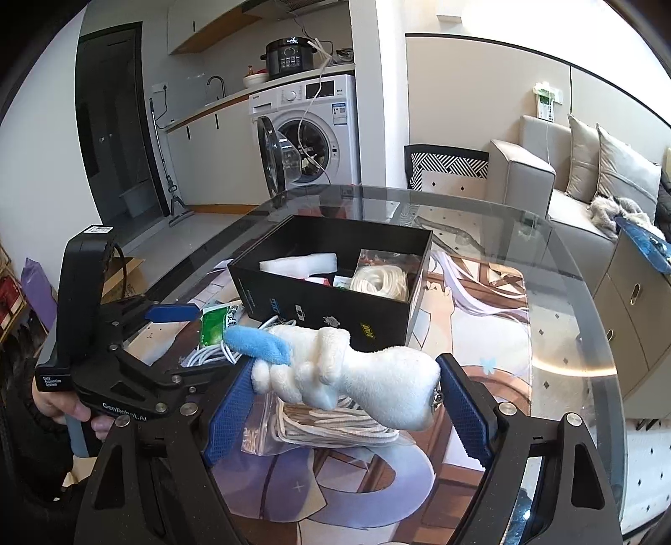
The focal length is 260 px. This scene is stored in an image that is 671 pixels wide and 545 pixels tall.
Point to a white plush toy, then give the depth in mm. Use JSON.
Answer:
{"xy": [361, 380], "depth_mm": 98}

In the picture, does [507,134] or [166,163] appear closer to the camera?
[507,134]

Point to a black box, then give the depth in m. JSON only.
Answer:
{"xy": [336, 310], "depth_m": 0.206}

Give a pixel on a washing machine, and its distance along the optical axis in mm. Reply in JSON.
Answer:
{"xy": [310, 130], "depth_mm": 1068}

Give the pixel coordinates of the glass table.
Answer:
[566, 302]

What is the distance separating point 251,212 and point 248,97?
116.3 centimetres

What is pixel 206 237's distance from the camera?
152.6 cm

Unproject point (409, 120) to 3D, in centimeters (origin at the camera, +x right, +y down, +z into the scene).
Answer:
(38.1, -105.8, 131.9)

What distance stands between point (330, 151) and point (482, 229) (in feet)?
3.025

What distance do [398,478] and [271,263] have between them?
0.761ft

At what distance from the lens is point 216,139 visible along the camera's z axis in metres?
1.399

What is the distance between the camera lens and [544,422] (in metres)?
0.061

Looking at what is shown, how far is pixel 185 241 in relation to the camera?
5.034 feet

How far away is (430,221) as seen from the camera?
502 mm

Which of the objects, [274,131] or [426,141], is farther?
[426,141]

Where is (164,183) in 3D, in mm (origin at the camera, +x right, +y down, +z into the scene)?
(-1620, -941, 1701)

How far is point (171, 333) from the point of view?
0.265 m

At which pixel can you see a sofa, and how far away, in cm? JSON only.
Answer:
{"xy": [543, 143], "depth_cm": 92.7}

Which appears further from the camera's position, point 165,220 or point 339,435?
point 165,220

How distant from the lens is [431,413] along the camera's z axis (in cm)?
9.7

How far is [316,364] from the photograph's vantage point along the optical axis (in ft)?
0.332

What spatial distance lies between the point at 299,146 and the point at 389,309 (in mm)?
1250
